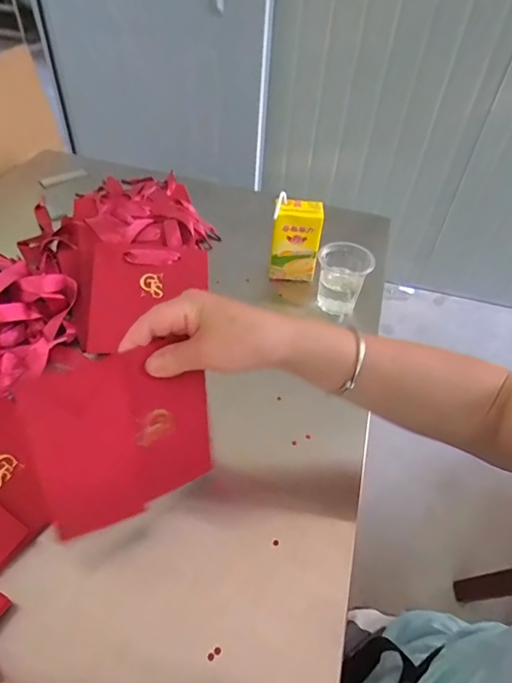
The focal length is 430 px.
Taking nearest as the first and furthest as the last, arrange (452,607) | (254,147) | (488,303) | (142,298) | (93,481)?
(93,481), (142,298), (452,607), (254,147), (488,303)

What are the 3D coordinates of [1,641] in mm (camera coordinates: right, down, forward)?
(-194, 229, 329)

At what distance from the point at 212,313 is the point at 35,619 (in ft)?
0.940

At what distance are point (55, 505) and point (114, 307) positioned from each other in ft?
0.864

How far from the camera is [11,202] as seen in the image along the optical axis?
29.89 inches

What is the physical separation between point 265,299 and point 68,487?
15.95 inches

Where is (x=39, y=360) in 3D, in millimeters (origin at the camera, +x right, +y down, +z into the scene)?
(-241, 21, 480)

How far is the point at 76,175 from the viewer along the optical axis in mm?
807

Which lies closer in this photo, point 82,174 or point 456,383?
point 456,383

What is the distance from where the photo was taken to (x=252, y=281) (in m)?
0.635

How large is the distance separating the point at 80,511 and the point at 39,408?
0.312 ft

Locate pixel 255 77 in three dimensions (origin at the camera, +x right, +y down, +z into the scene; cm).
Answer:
(-0.1, -89.9, 147.0)

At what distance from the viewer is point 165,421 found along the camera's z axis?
0.357 meters

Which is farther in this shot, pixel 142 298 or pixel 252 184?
pixel 252 184

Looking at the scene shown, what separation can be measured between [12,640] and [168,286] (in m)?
0.373

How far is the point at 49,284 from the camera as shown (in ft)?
1.683

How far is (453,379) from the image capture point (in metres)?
0.345

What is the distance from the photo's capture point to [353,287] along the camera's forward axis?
1.902 ft

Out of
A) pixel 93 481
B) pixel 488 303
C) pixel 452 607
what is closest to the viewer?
pixel 93 481

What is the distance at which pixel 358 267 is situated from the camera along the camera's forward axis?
1.891 ft

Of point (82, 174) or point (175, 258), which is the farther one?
point (82, 174)

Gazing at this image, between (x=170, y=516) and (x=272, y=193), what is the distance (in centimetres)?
158.5

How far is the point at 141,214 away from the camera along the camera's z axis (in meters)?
0.610
